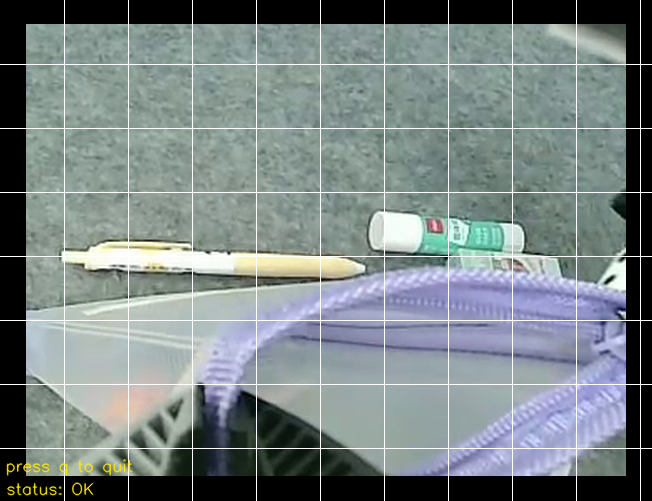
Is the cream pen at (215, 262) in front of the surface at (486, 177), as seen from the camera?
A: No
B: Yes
B
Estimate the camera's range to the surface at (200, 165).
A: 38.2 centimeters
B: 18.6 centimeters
A
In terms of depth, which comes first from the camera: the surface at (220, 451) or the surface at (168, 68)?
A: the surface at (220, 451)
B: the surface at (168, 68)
A
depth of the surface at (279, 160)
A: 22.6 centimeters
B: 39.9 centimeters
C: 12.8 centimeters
B
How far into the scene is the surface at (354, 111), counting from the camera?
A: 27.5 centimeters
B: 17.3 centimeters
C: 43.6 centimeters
C
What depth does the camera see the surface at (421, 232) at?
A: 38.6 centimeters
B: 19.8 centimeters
A
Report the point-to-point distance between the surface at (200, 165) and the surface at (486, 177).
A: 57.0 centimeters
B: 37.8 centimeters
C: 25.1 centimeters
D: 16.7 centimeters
D
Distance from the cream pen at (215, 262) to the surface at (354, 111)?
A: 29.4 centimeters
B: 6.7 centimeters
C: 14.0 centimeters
C
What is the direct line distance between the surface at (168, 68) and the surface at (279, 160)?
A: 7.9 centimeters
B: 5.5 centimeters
A
